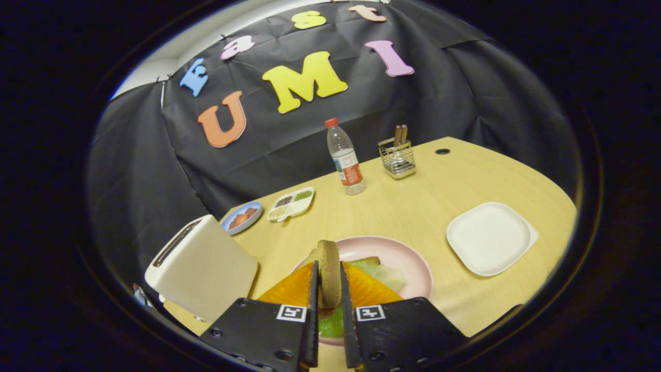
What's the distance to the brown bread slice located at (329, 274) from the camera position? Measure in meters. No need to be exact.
0.11

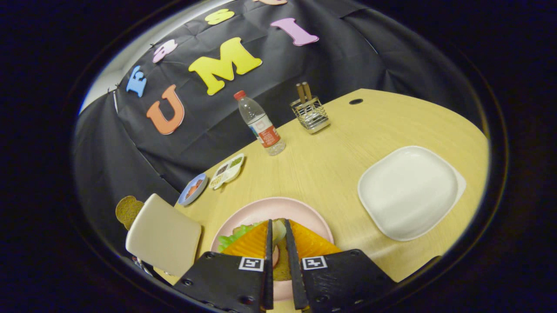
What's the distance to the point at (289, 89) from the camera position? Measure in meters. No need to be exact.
0.66

